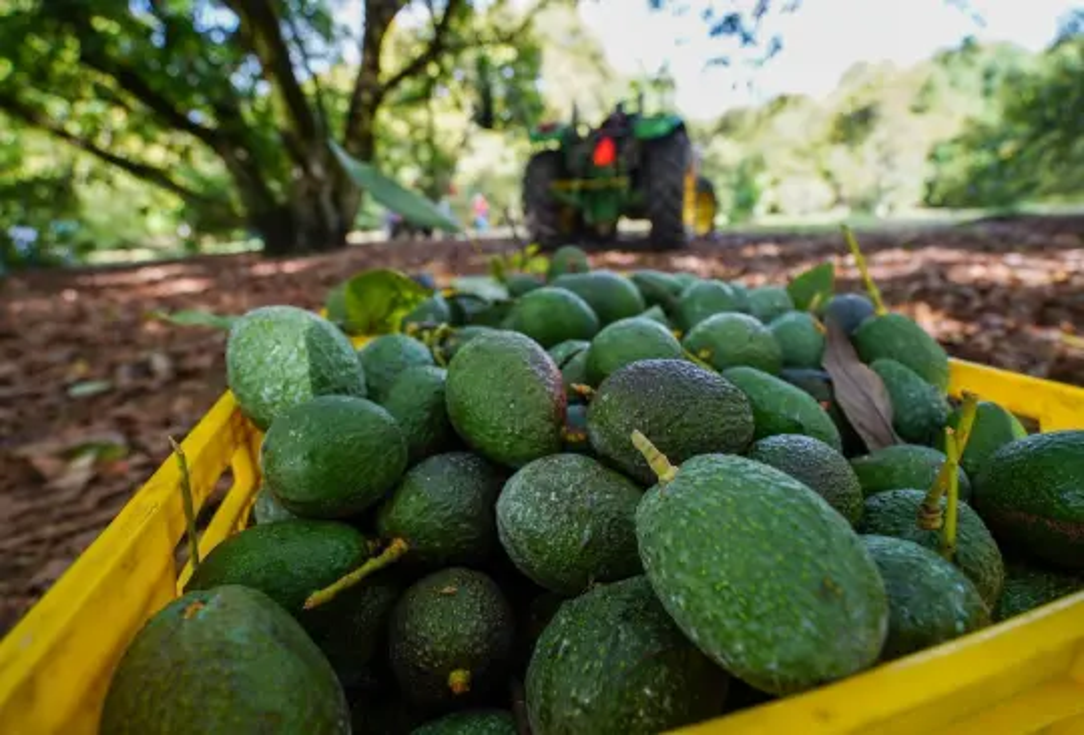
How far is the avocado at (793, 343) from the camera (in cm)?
48.8
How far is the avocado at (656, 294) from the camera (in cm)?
62.8
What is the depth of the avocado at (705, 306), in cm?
54.5
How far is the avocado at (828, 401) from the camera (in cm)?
43.3
